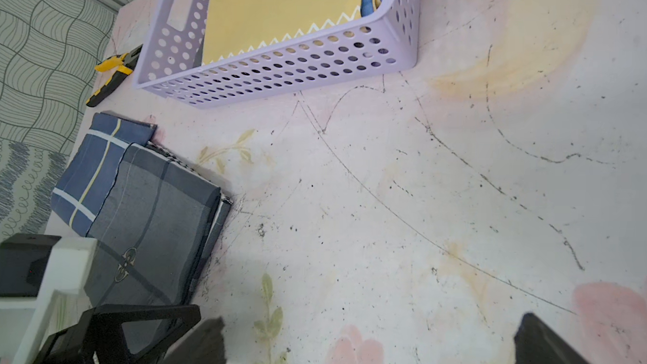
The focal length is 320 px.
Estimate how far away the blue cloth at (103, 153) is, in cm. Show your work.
Physical size ≈ 18.3 cm
Opposite edges: (61, 218), (127, 119)
Size in pixels = √((127 - 61)² + (218 - 119)²) = 119 px
Depth = focal length × physical size / size in pixels = 320 × 18.3 / 119 = 49.2 cm
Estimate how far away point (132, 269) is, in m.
0.40
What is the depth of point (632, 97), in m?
0.21
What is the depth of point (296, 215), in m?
0.32
